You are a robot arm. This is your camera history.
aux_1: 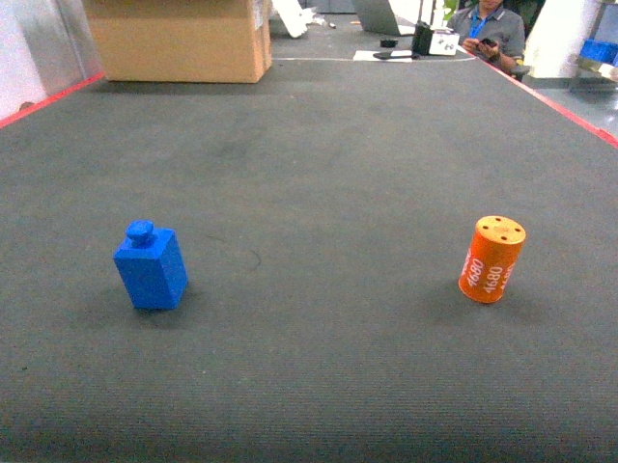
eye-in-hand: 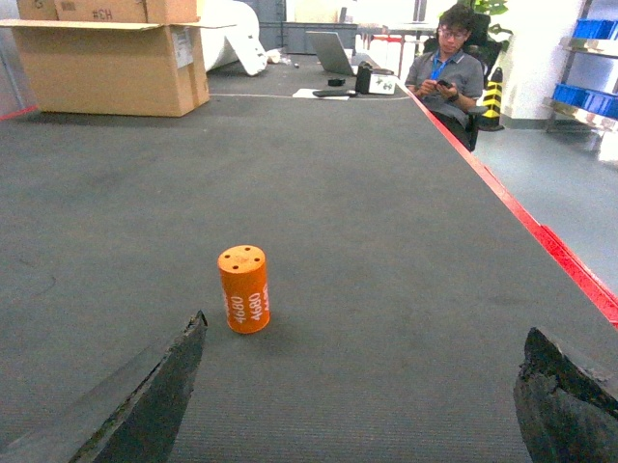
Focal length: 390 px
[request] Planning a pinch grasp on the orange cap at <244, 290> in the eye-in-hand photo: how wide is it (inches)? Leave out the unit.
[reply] 1.7
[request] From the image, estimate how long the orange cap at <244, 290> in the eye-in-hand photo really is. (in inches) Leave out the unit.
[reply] 3.6
